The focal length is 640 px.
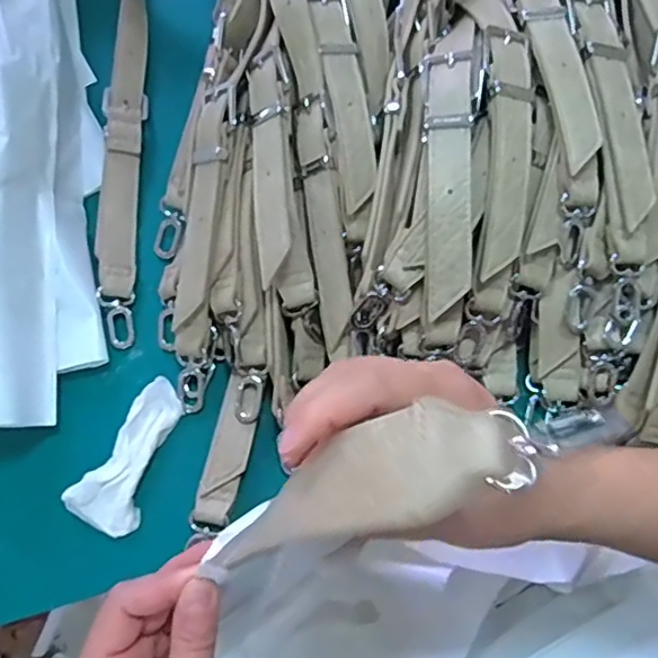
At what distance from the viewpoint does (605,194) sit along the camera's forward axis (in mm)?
388

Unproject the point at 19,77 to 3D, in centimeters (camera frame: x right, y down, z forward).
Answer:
(-21.0, -17.1, 43.7)

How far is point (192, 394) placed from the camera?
429 millimetres

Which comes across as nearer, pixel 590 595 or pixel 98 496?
pixel 98 496

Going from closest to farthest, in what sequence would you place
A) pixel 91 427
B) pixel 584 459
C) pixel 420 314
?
pixel 584 459 → pixel 420 314 → pixel 91 427

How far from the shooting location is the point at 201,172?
16.82 inches

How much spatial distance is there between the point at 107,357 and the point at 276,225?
5.91 inches

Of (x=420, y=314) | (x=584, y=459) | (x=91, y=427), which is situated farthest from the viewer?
(x=91, y=427)

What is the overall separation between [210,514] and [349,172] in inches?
9.07

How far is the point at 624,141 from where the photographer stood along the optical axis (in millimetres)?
391

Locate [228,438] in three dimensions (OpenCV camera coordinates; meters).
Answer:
(-0.064, 0.070, 0.411)

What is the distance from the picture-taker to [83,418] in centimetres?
42.8

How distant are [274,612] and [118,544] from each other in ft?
0.461

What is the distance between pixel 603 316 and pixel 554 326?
33 millimetres

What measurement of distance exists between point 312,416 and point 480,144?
9.20 inches

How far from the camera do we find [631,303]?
0.399 m

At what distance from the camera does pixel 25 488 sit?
16.21 inches

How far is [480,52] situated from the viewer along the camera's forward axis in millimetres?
393

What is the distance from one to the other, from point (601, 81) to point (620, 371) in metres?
0.181

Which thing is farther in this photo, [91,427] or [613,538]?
[91,427]

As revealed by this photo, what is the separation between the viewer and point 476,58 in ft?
1.277

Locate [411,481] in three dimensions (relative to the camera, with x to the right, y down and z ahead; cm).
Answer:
(2.6, 4.8, 20.0)

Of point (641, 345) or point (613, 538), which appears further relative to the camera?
point (641, 345)
